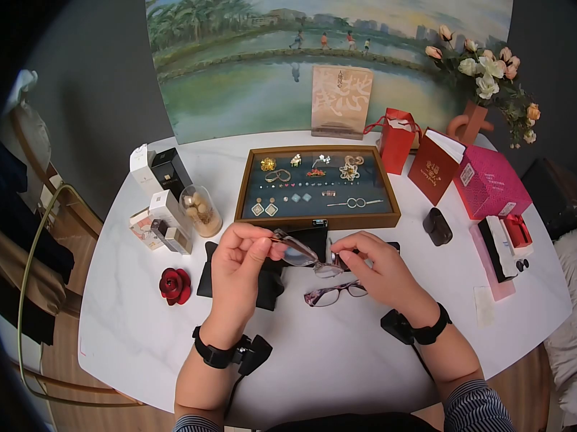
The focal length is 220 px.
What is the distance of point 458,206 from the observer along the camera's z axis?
47.7 cm

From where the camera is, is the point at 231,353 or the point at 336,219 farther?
the point at 336,219

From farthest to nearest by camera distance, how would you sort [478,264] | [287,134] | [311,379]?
1. [287,134]
2. [478,264]
3. [311,379]

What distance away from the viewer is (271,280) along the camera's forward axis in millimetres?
377

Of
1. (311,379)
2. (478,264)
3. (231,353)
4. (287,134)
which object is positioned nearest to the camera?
(231,353)

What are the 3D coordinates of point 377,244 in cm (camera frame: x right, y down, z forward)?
(10.8, 3.4, 25.5)

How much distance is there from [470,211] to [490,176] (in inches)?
4.64

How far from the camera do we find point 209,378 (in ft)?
0.729

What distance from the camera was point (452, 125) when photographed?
20.00 inches

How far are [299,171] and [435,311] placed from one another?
446 mm

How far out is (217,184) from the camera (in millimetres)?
576

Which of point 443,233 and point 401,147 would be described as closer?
point 443,233

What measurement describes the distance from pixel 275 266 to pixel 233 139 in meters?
0.503

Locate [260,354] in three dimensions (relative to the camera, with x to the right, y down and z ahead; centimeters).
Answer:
(-4.1, 17.6, 24.4)

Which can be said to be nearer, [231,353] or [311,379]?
[231,353]

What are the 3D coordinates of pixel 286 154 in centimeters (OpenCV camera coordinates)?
(-0.7, -16.5, 58.8)

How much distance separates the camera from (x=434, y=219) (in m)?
0.412

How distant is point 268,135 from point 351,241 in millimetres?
542

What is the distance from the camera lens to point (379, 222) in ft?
1.455

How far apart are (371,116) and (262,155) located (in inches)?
15.24

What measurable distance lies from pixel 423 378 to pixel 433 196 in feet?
1.424

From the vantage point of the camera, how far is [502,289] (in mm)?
301

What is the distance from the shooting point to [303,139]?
2.106 ft
